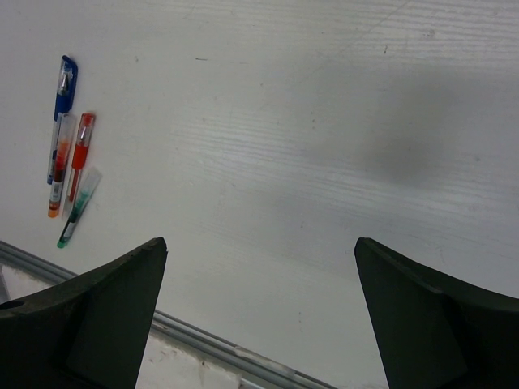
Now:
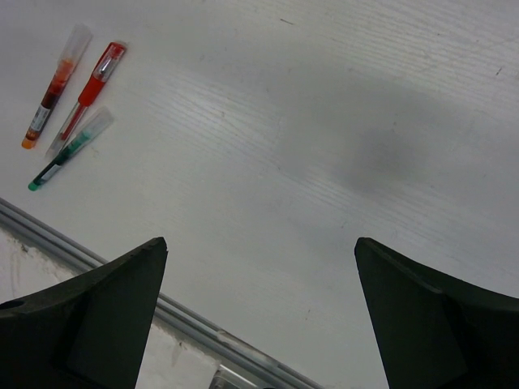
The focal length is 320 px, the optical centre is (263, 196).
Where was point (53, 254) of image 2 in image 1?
hidden
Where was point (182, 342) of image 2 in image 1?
[204, 361]
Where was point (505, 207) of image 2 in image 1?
[443, 174]
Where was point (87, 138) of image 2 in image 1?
[86, 195]
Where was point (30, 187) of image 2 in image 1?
[58, 245]
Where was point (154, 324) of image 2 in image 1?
[177, 347]
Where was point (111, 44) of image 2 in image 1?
[82, 115]
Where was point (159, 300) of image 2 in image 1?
[178, 324]
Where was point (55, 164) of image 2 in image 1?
[70, 222]
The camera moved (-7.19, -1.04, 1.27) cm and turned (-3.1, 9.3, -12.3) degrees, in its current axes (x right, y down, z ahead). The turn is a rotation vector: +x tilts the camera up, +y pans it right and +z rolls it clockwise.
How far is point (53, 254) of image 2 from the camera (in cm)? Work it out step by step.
Same point in image 1: hidden, so can't triangulate
Estimated depth ≈ 36.3 cm
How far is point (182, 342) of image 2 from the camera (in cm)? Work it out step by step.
Same point in image 1: (204, 361)
Lens distortion: small
Corrected for the turn = (204, 361) rotated by (3.1, -9.3, 12.3) degrees = (117, 326)
Disparity in x = 117 - 182 = -65 px
Pixels from centre = 117 - 263 = -146 px
Depth = (focal length * move right - pixels from centre * move ahead) / disparity = (320 * (-7.19) - (-146) * 1.27) / (-65) = (-2300.8 - (-185.42)) / (-65) = -2115.38 / (-65) = 32.5 cm
